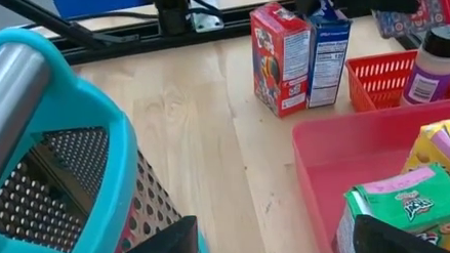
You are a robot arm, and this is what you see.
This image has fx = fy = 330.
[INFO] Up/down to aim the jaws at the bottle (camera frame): up
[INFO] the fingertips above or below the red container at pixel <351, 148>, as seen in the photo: below
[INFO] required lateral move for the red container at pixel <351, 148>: right
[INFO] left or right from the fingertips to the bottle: right
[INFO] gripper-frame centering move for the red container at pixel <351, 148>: right: 11 cm, then down: 5 cm
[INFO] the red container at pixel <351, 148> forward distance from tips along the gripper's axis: 27 cm
